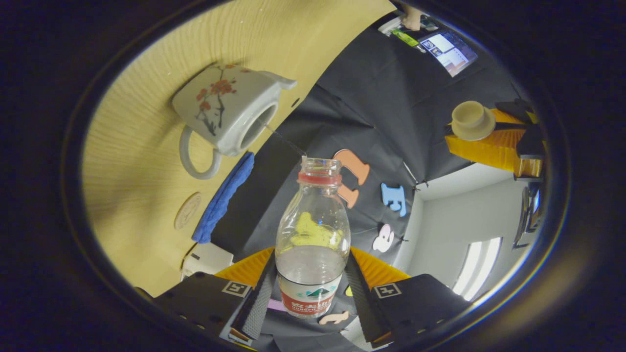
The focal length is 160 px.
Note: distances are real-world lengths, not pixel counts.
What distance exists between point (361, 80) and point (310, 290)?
3.295ft

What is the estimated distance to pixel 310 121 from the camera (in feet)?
2.88

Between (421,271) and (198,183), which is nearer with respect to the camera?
(198,183)

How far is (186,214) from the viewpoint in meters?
0.24

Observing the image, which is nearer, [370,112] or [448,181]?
[370,112]

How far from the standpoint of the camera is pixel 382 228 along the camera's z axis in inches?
41.23

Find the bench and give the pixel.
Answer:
[146, 146]

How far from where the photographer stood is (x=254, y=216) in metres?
0.66

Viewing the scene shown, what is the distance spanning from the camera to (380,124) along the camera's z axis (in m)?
1.02

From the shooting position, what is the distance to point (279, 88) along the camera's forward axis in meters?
0.10

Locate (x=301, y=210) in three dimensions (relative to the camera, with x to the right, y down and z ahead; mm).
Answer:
(-10, 25, 109)

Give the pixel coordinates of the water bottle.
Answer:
[313,234]

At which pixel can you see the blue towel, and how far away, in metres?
[222, 200], 0.466 metres

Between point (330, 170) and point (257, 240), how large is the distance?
679 mm

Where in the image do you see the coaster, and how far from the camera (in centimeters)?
(187, 210), 23.6 centimeters

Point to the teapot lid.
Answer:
[472, 120]

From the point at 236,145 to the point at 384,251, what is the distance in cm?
128.0

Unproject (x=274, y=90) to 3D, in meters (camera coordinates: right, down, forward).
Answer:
(-0.028, -0.069, 0.088)

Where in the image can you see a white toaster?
(207, 259)

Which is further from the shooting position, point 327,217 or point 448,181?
point 448,181

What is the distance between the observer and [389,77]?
61.0 centimetres

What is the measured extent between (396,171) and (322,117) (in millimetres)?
801

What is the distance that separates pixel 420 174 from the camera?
128.3cm
